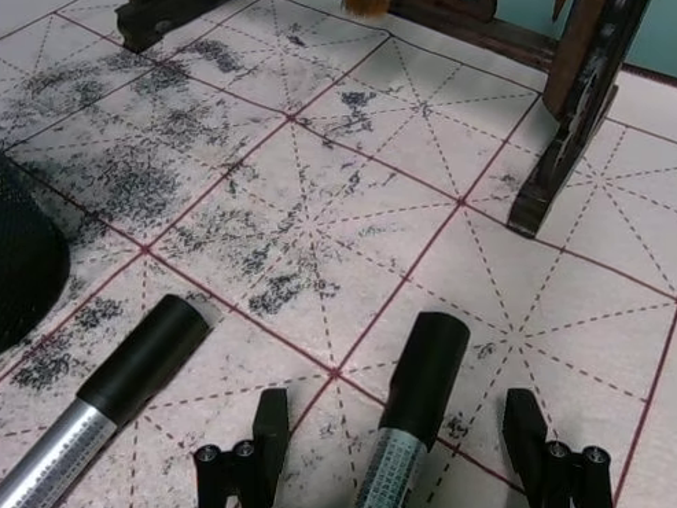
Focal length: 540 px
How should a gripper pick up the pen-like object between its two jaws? Close the jaws gently around its sides and lift it straight up.
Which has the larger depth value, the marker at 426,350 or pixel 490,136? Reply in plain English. It's pixel 490,136.
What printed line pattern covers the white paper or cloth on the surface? Red square grid with dashed guide lines
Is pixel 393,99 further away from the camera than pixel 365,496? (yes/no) Yes
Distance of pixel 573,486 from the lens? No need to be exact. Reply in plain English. Estimated at 129 mm.
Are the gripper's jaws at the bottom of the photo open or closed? The jaws are open, with a gap between them.
